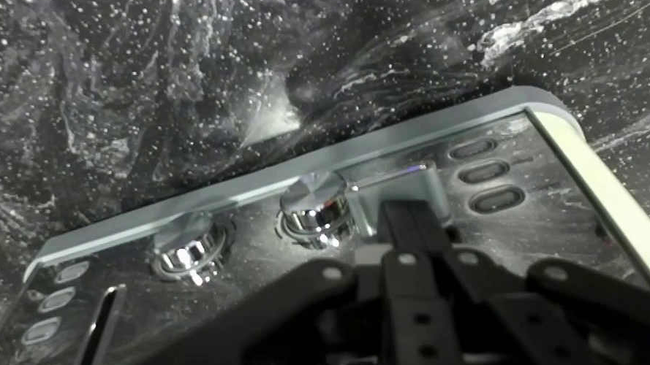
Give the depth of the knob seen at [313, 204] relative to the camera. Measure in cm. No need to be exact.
19 centimetres
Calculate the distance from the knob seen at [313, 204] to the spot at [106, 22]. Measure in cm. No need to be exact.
12 centimetres
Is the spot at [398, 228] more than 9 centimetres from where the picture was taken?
Yes
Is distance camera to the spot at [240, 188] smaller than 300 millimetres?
Yes
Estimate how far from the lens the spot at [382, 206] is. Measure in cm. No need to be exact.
17 centimetres
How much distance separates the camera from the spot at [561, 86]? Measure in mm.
238 millimetres
